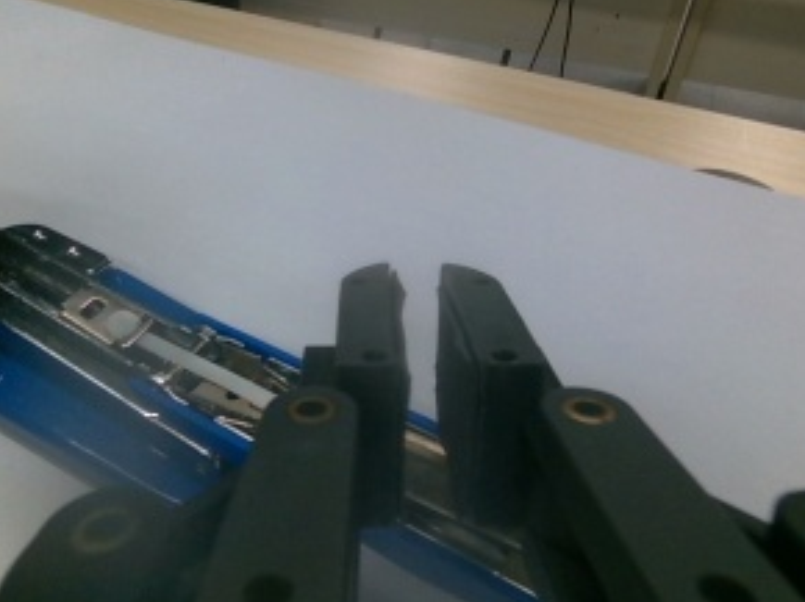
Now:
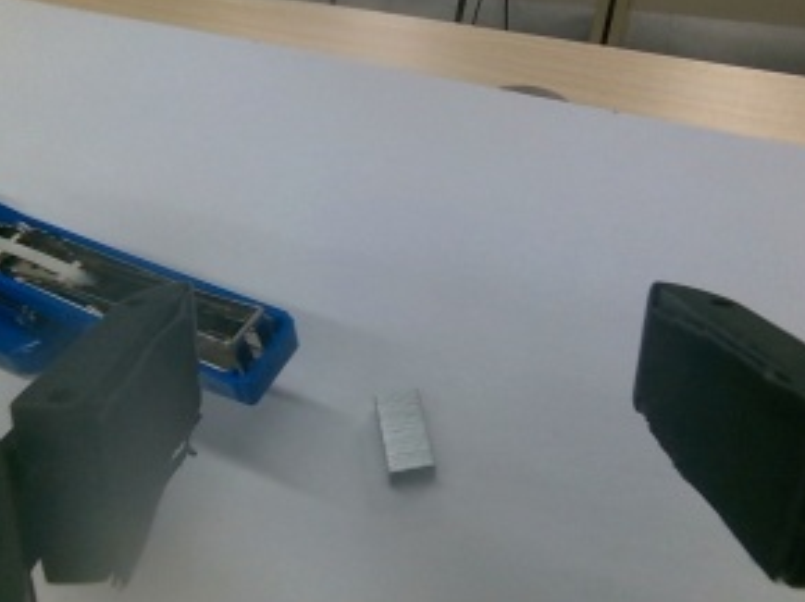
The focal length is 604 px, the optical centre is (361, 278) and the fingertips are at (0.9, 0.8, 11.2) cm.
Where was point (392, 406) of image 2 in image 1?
out of view
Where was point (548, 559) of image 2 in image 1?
out of view
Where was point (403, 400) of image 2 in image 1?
out of view
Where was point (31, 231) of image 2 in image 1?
[220, 341]
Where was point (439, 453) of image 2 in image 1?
out of view
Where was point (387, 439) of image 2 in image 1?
out of view
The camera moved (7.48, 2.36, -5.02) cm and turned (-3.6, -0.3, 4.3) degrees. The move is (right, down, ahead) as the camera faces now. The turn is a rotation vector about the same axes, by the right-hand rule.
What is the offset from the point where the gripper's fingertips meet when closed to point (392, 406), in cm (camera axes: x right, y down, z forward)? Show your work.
Same point in image 1: out of view, so can't triangulate
Estimated depth ~ 17.0 cm
Right of the camera = (x - centre x) * depth / focal length = (392 - 361) * 17.0 / 604 = 0.9 cm
Down from the camera = (y - centre y) * depth / focal length = (406 - 278) * 17.0 / 604 = 3.6 cm
From the fingertips = (right, down, depth) - fingertips = (0.9, 3.6, 17.0) - (0.9, 0.8, 11.2) = (0.0, 2.8, 5.8) cm
Would the fingertips close on that exact spot? no
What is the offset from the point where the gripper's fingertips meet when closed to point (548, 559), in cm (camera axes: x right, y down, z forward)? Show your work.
Same point in image 1: out of view, so can't triangulate
Estimated depth ~ 14.5 cm
Right of the camera = (x - centre x) * depth / focal length = (548 - 361) * 14.5 / 604 = 4.5 cm
Down from the camera = (y - centre y) * depth / focal length = (559 - 278) * 14.5 / 604 = 6.7 cm
From the fingertips = (right, down, depth) - fingertips = (4.5, 6.7, 14.5) - (0.9, 0.8, 11.2) = (3.6, 5.9, 3.3) cm
Would the fingertips close on that exact spot? no
